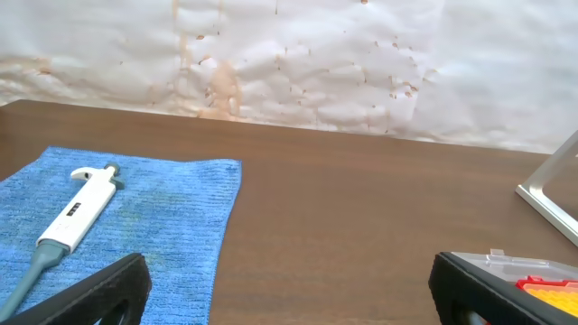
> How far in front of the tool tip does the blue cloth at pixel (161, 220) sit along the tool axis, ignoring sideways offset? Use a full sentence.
Along the gripper's pointing direction, the blue cloth at pixel (161, 220) lies ahead of the fingertips by 0.194 meters.
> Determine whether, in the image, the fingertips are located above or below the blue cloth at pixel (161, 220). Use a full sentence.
The fingertips appear below the blue cloth at pixel (161, 220) in the image.
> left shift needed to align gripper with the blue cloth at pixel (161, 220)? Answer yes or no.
Yes.
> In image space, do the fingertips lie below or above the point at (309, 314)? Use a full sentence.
The fingertips appear above the point at (309, 314) in the photo.
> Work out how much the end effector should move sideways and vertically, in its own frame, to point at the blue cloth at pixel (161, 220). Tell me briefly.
Shift 0.155 meters left and 0.137 meters down.
